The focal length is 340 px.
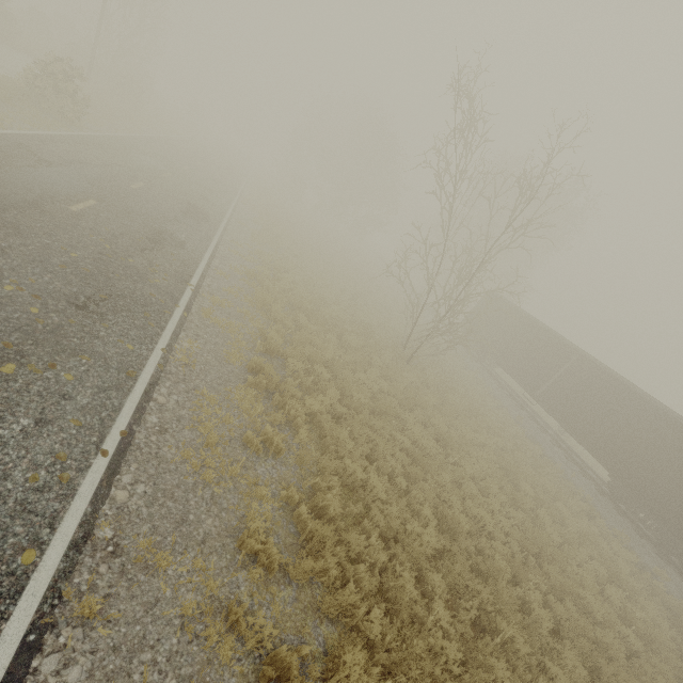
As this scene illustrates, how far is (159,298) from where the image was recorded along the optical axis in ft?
28.8

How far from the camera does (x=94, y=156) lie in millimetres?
14469

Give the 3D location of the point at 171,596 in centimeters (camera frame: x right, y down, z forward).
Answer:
(-206, 307, 412)

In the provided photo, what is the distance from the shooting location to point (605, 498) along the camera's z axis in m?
16.5

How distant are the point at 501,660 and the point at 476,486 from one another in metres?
5.41

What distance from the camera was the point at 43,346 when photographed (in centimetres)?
559

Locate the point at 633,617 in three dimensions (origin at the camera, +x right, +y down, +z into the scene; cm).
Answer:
(808, 764, 945)

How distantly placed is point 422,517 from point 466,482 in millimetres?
3207

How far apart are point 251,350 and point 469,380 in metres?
16.2

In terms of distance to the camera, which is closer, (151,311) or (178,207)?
(151,311)

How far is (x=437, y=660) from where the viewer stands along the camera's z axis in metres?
5.27

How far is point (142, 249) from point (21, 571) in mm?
8952

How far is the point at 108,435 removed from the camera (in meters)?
5.10

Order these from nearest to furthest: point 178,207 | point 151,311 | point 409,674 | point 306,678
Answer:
point 306,678, point 409,674, point 151,311, point 178,207

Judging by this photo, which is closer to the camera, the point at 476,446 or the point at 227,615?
the point at 227,615

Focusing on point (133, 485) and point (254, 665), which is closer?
point (254, 665)

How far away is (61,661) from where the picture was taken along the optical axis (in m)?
3.21

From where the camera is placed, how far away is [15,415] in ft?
14.8

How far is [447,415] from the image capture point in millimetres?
14203

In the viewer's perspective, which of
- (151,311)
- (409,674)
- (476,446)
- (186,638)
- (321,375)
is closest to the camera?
(186,638)

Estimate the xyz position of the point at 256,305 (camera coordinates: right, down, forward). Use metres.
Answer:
(-2.98, -1.26, 12.01)
